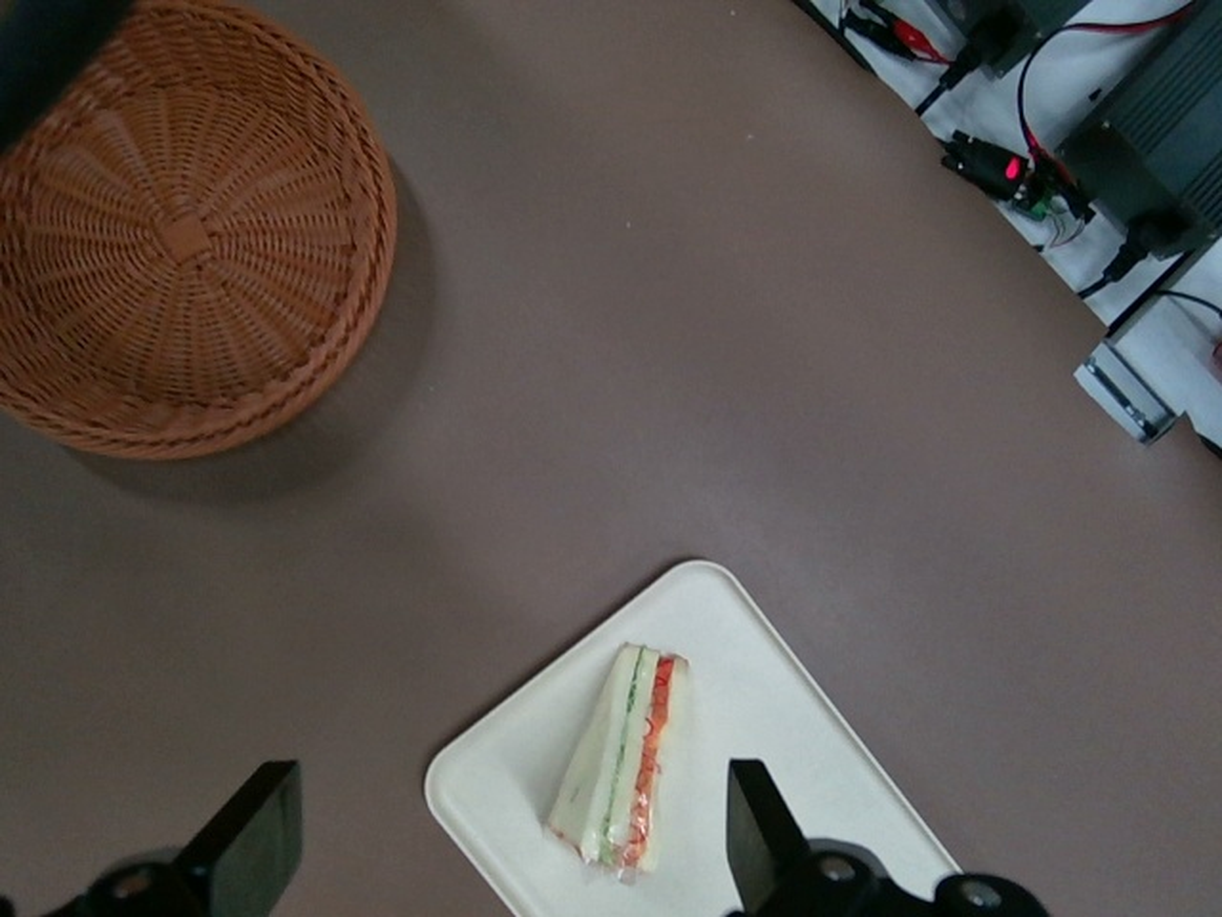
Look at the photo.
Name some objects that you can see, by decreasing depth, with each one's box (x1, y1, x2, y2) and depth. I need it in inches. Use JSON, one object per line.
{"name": "white tray", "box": [426, 562, 957, 917], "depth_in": 20.0}
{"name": "brown wicker basket", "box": [0, 0, 395, 458], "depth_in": 19.4}
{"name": "black power supply", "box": [1058, 0, 1222, 258], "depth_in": 19.0}
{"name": "wrapped sandwich", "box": [548, 646, 687, 877], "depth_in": 18.6}

